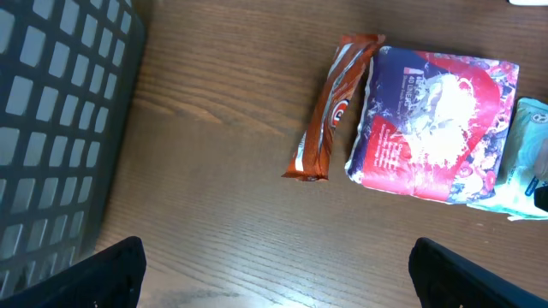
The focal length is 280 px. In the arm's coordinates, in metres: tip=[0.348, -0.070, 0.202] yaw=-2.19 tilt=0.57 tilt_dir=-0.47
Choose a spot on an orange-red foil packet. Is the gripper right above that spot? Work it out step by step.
Orange-red foil packet: at (358, 46)
Spot straight below the gripper: (292, 206)
Error right in the image ≈ 0.067 m
Error up in the image ≈ 0.167 m
Image right, in the arm's axes = (cos(yaw), sin(yaw)) = (cos(-2.19), sin(-2.19)) = (-0.580, -0.814)
Image up, in the arm's axes = (-sin(yaw), cos(yaw)) = (0.814, -0.580)
Move = error right × image right + error up × image up = 0.067 × (-0.580, -0.814) + 0.167 × (0.814, -0.580) = (0.097, -0.151) m
Target = tip + move = (0.348, -0.070) + (0.097, -0.151) = (0.445, -0.221) m
Length of the move = √(0.097² + (-0.151)²) = 0.179 m
Lined up (within 0.02 m)? 0.179 ≥ 0.02, so no
